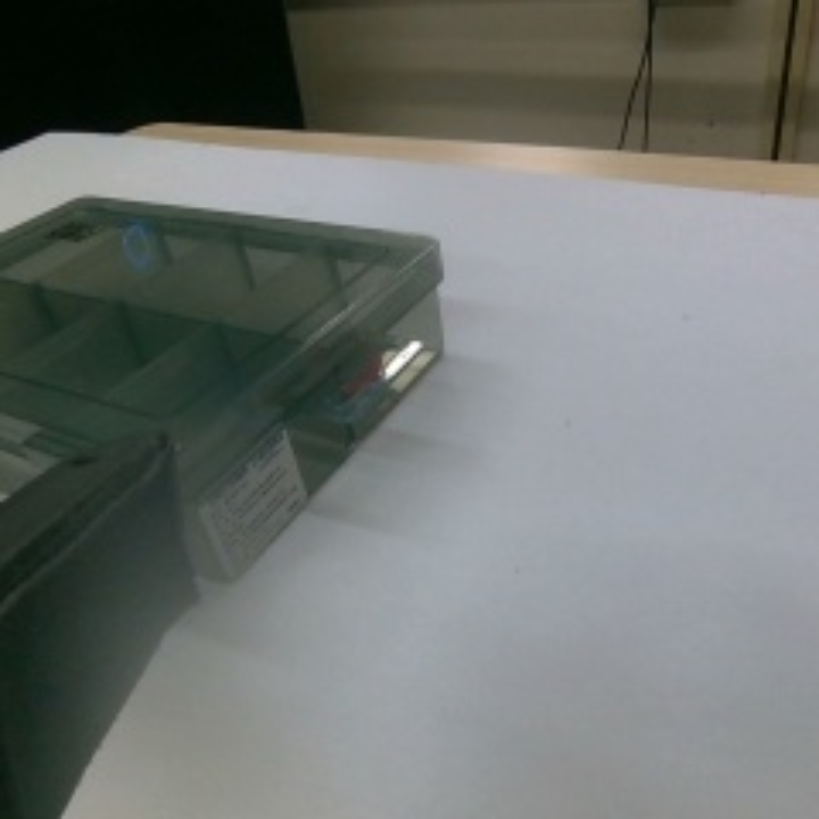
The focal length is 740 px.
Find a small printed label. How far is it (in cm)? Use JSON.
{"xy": [254, 503], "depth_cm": 20.4}
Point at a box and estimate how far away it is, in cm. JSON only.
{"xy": [230, 332], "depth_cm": 22.8}
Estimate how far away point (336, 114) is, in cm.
171.8
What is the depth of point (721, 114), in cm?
139.9
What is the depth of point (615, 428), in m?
0.239
